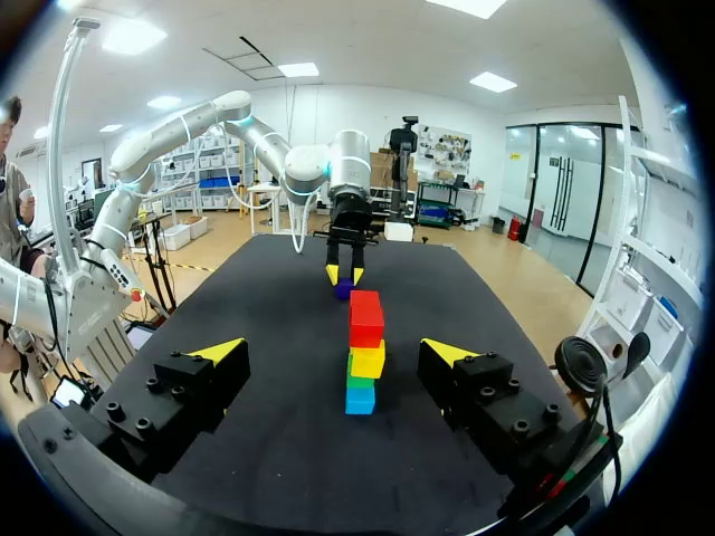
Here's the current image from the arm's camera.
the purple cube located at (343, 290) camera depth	45 cm
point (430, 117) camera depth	376 cm
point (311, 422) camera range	22 cm
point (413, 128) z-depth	389 cm
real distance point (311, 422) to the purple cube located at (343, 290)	27 cm
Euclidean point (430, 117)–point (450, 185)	143 cm
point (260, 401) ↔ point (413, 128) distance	477 cm
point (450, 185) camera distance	391 cm
